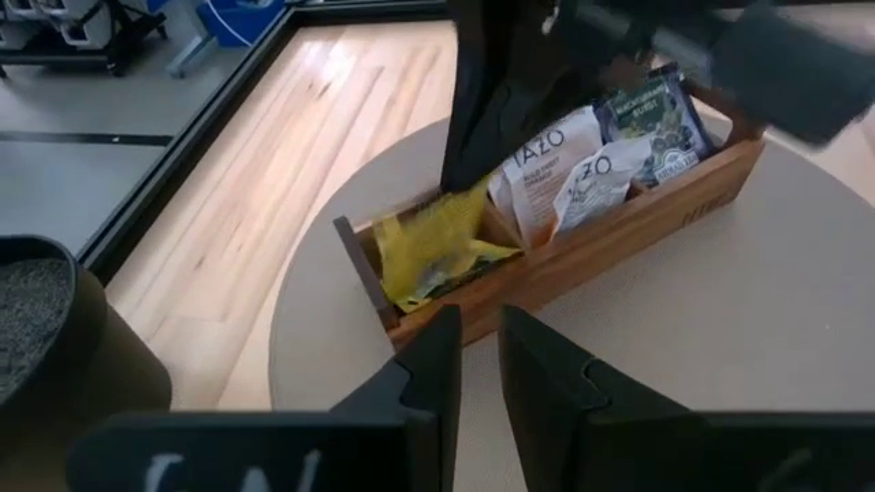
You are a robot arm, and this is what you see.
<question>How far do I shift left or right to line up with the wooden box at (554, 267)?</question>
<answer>Right 5.0 centimetres.</answer>
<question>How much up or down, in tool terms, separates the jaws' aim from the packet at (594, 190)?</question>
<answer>Up 0.7 centimetres.</answer>
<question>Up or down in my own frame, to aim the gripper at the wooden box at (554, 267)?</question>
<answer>Down.</answer>
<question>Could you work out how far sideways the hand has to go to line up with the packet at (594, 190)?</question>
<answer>Right 6.7 centimetres.</answer>
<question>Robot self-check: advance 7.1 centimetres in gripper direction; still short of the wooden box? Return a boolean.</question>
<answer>True</answer>
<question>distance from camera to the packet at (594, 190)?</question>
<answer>22.6 centimetres.</answer>
